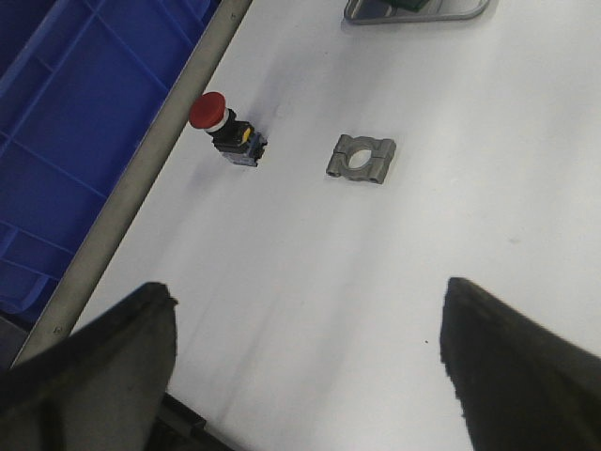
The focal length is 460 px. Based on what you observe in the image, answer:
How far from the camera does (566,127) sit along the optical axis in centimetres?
32.0

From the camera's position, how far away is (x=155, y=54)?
47.5 centimetres

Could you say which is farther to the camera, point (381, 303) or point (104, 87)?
point (104, 87)

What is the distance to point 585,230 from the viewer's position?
0.29 metres

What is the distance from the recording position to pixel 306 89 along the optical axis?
0.46m

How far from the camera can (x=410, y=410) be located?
28.7 cm

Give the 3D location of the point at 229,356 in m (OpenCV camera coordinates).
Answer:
(-0.056, 0.117, 0.363)

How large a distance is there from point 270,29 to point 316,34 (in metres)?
0.07

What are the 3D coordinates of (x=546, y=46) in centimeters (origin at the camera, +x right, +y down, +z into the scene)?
(18.7, -12.2, 35.7)

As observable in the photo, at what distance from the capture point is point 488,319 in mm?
90

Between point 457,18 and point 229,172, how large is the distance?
0.25m

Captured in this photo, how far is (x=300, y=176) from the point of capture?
41.0 centimetres

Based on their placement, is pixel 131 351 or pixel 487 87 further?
pixel 487 87

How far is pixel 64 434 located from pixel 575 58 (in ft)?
1.27

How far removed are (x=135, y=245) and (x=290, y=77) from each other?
0.23m

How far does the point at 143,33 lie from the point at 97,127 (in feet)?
0.34

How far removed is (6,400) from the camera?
2.52 inches

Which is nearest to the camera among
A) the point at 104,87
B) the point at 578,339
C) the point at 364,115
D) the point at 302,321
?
the point at 578,339

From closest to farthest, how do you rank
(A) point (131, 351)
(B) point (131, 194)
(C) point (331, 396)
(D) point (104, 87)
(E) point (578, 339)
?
(A) point (131, 351) → (E) point (578, 339) → (C) point (331, 396) → (D) point (104, 87) → (B) point (131, 194)

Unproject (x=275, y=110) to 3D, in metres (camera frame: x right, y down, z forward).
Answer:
(-0.026, -0.096, 0.463)

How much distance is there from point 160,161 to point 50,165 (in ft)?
0.38

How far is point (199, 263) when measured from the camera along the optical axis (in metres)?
0.42

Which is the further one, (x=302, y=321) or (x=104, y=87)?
(x=104, y=87)
